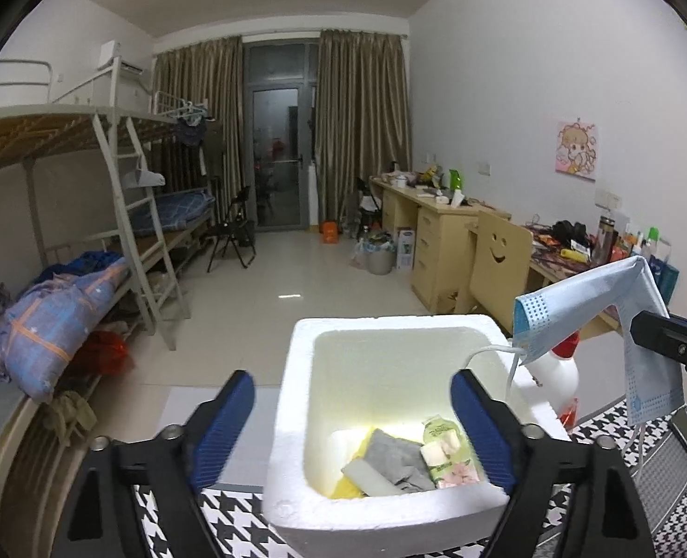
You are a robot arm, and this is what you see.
From the look of it, the white foam box at (x=294, y=436) is 0.138 m from the camera.
Of the point at (x=212, y=218) and the grey cloth at (x=396, y=463), the one with the larger depth is the point at (x=212, y=218).
The estimated depth of the point at (x=465, y=206) from the camera is 1.744 m.
